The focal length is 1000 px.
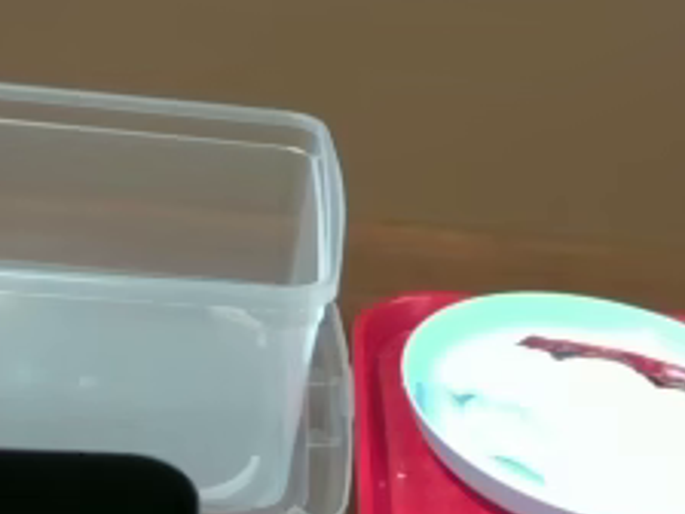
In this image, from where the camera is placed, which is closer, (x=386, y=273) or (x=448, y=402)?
(x=448, y=402)

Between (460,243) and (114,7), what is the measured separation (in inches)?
9.52

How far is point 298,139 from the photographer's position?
46.4 cm

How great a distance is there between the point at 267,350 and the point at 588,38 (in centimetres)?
35.2

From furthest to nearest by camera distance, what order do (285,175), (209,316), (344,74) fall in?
(344,74)
(285,175)
(209,316)

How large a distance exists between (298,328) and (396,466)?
0.361 feet

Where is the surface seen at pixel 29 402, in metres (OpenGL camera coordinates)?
(-0.103, -0.048, -0.327)

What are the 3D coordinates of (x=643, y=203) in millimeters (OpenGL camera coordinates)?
(193, 34, -631)

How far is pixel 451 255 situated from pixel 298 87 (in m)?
0.13

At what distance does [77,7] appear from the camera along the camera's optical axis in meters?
0.57

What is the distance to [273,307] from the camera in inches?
12.21

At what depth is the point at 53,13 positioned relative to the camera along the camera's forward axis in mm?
569

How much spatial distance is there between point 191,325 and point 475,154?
1.111ft

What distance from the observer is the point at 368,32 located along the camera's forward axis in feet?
1.91

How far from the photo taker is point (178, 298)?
0.30 meters

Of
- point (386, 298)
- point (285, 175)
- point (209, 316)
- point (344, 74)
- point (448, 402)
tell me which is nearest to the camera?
point (209, 316)

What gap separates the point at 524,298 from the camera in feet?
1.65

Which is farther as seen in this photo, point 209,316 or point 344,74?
point 344,74

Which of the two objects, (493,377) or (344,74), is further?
(344,74)

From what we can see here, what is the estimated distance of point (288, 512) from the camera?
1.203ft

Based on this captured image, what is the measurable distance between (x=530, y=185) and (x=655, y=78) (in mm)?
98

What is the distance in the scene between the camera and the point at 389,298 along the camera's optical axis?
53.6cm

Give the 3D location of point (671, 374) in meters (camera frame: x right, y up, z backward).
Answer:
(0.159, -0.057, -0.471)
